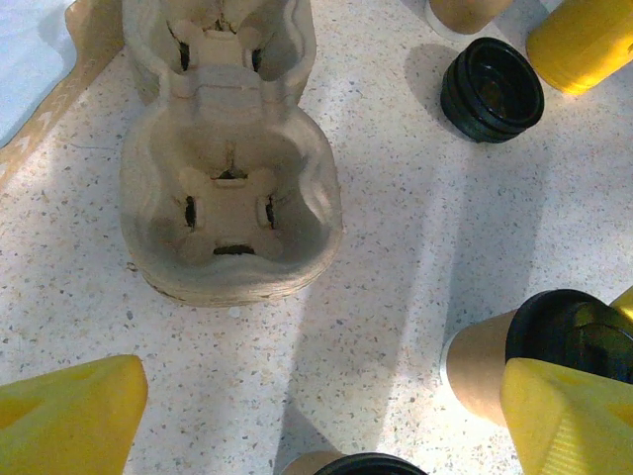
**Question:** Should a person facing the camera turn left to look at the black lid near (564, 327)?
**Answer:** Yes.

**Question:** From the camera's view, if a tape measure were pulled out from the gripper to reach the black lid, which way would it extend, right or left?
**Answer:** Right.

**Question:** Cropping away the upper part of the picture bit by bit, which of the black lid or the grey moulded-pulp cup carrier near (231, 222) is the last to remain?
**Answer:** The black lid.

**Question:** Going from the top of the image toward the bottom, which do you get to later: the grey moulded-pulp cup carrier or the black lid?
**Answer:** The black lid.

